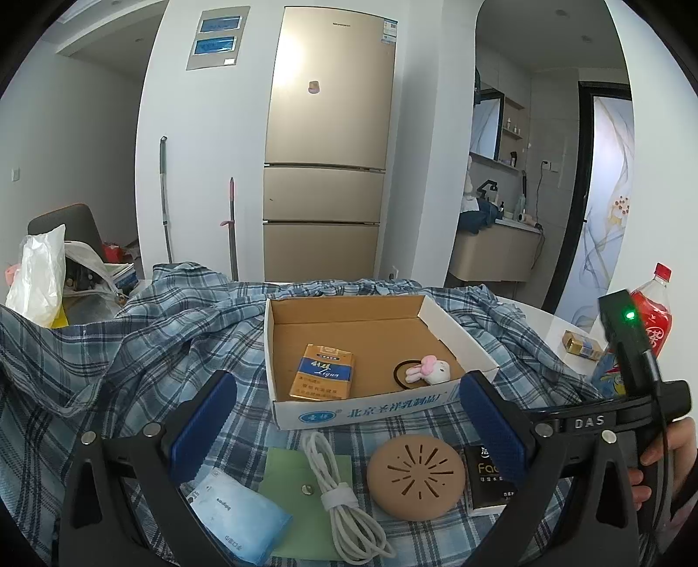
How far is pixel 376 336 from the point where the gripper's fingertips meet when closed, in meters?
0.24

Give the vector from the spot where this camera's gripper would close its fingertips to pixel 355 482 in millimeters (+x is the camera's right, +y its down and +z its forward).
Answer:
(5, 114, 44)

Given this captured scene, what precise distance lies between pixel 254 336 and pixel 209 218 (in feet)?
4.69

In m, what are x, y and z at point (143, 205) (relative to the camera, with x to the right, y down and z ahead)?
(-1.320, -0.572, 1.280)

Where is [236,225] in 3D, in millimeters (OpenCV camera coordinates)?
(-691, -421, 1513)

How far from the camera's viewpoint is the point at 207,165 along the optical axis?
51.20 inches

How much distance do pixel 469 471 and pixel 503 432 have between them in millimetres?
150

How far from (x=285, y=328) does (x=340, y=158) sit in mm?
918

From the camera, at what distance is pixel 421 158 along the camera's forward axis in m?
1.27

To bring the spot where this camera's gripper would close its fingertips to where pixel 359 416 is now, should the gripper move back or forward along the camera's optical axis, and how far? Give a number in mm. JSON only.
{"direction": "forward", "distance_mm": 92}

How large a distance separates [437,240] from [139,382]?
4.709 ft

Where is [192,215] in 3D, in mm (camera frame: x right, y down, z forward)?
(-973, -490, 1409)

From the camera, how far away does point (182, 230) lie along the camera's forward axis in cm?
143.3

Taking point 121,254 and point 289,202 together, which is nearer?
point 289,202

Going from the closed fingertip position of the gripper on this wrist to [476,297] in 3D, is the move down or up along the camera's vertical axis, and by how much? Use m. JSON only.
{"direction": "up", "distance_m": 0.029}

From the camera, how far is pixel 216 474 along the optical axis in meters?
0.14

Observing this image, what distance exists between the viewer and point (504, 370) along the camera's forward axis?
1.031 ft

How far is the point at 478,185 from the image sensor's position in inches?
67.97

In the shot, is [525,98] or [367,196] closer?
[367,196]

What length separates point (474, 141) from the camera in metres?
1.74

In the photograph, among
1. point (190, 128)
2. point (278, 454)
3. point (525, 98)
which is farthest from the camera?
point (525, 98)

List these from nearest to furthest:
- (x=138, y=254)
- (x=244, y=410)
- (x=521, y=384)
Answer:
(x=244, y=410) < (x=521, y=384) < (x=138, y=254)

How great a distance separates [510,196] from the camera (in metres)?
1.82

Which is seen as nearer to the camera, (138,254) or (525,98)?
(525,98)

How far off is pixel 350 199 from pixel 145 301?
37.96 inches

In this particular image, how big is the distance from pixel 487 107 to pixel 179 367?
2.42m

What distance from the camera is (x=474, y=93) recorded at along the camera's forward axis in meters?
1.08
